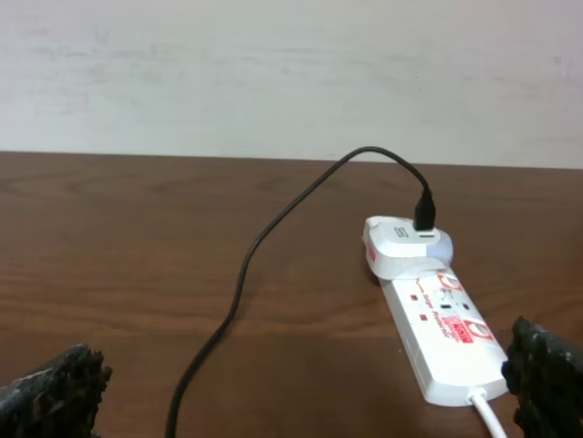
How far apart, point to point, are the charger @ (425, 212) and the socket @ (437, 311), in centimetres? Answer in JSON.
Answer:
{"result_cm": 8.5}
